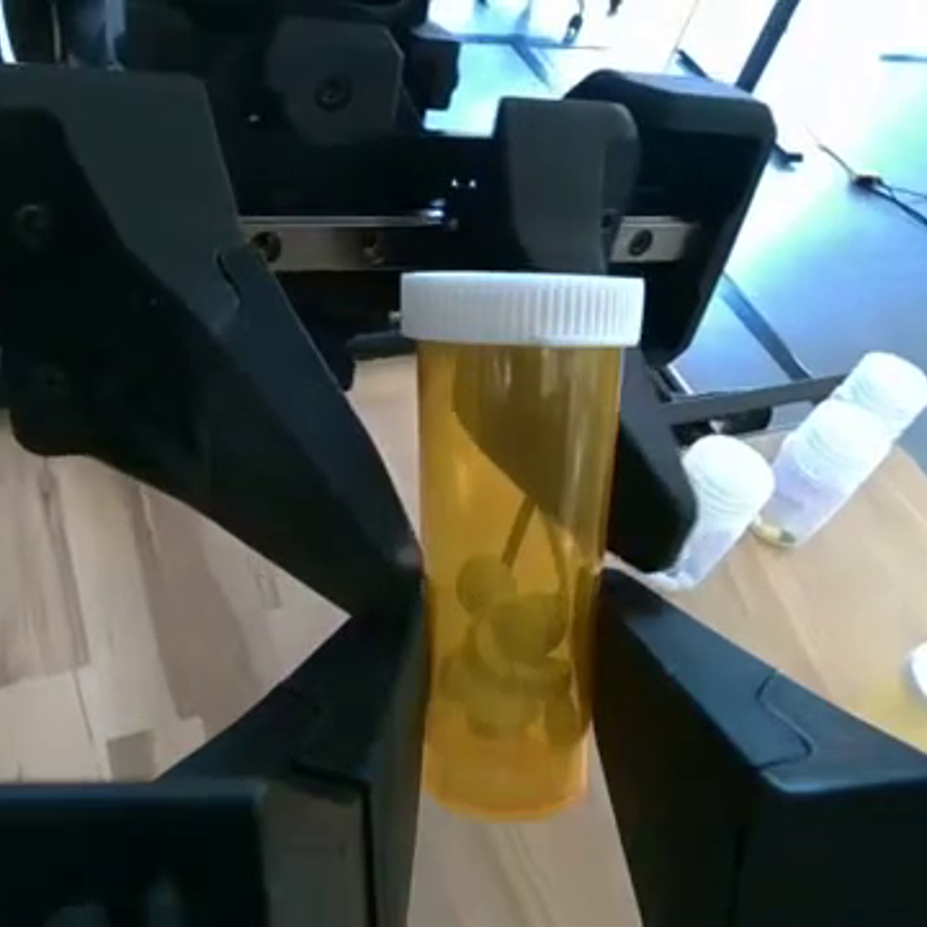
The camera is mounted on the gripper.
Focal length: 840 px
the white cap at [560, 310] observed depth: 8.6 cm
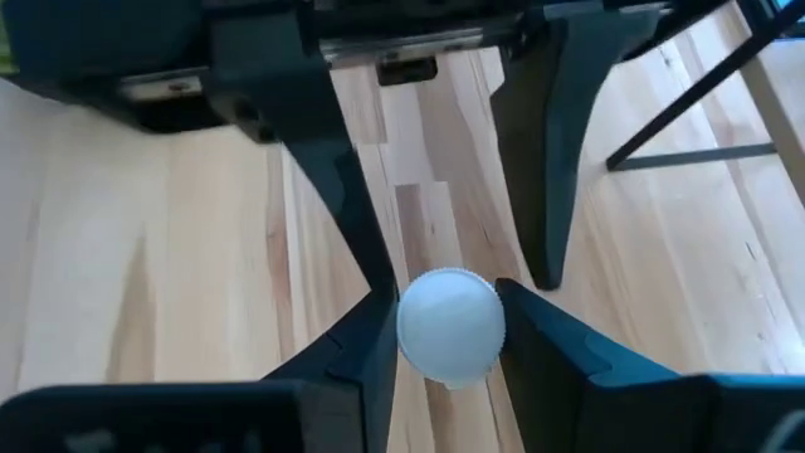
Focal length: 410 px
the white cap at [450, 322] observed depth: 9.3 cm
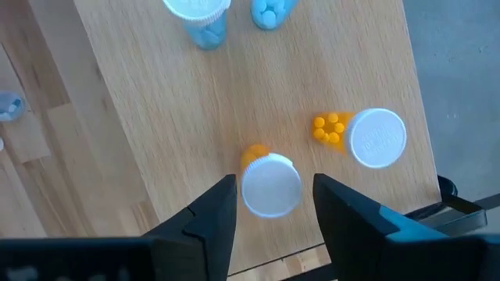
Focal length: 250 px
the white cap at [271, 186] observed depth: 10.8 cm
